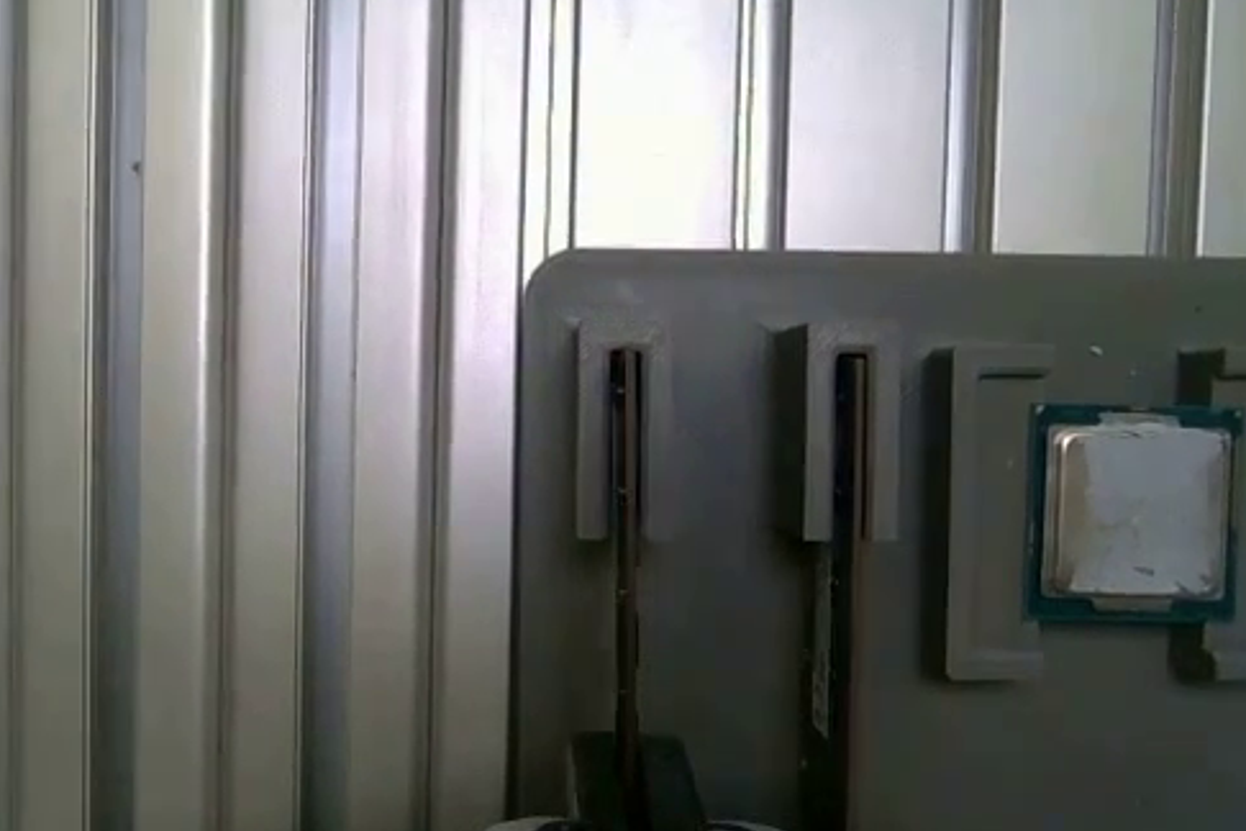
<question>What's the camera's distance to the square silver processor chip located at <1134, 534>?</question>
<answer>0.171 m</answer>
<question>Planning a pinch grasp on the square silver processor chip located at <1134, 534>: how wide is it?</question>
<answer>0.032 m</answer>
